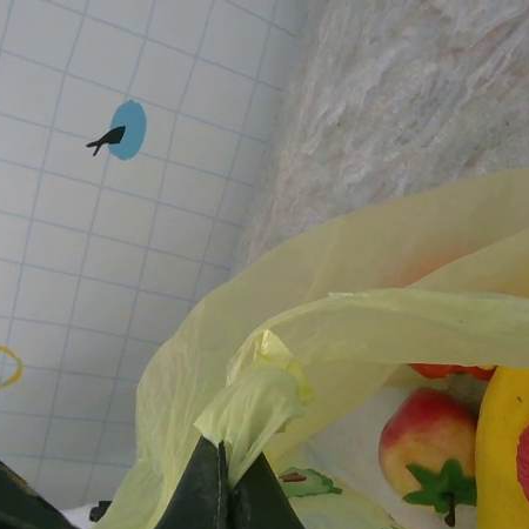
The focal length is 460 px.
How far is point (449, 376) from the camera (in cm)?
27.0
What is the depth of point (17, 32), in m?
0.60
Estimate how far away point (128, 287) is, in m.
0.70
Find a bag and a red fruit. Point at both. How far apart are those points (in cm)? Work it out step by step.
Bag: pixel (510, 275), depth: about 21.5 cm
Red fruit: pixel (427, 443), depth: about 24.3 cm
Difference in the image plane: about 9.3 cm
Depth difference = 24.3 - 21.5 = 2.8 cm
Straight-line distance = sqrt(difference in the image plane^2 + depth difference^2) = sqrt(9.3^2 + 2.8^2) = 9.7 cm
